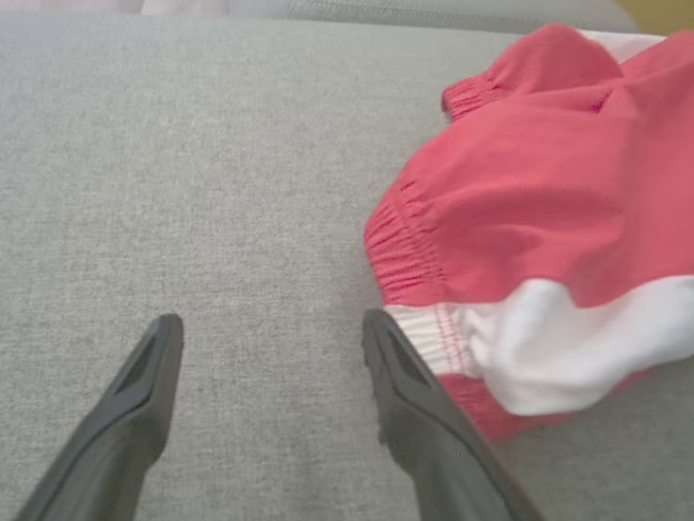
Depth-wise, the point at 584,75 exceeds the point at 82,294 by 0.093 meters.
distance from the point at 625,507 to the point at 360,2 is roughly 0.601 meters
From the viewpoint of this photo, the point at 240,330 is 0.153 meters away.
